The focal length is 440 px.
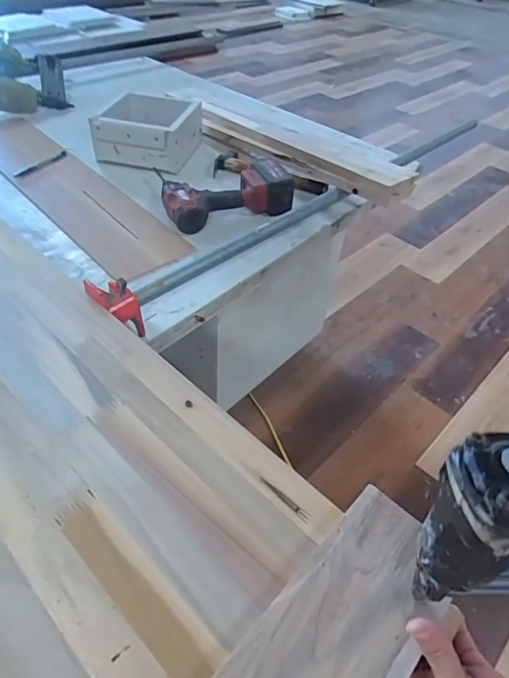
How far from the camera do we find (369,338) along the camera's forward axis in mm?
1690

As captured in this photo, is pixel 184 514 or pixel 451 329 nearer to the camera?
pixel 184 514

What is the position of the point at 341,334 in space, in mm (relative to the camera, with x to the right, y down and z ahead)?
(327, -18, 1673)

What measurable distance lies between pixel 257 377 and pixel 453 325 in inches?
34.24

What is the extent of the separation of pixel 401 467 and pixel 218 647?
3.681ft

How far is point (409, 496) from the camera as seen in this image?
1278mm

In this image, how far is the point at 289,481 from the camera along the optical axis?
42.4cm

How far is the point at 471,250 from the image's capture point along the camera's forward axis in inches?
85.76

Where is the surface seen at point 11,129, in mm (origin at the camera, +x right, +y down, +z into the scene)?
(-593, -510, 1081)

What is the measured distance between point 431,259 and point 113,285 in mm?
1845

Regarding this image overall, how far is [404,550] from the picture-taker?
0.368 metres

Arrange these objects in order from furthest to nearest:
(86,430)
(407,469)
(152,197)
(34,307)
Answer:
(407,469)
(152,197)
(34,307)
(86,430)

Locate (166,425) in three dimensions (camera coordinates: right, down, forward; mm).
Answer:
(-91, 90, 458)

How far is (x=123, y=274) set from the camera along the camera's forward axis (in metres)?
0.759

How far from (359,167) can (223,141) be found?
14.55 inches

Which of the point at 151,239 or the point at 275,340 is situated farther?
the point at 275,340

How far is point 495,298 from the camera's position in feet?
6.108

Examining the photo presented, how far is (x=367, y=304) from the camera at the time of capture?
1830 mm

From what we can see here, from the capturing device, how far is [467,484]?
232mm

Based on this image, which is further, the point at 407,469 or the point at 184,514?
the point at 407,469

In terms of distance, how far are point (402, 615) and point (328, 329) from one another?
1372 mm

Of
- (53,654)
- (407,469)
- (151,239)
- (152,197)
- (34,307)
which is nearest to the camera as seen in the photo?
(53,654)

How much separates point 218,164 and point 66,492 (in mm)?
808
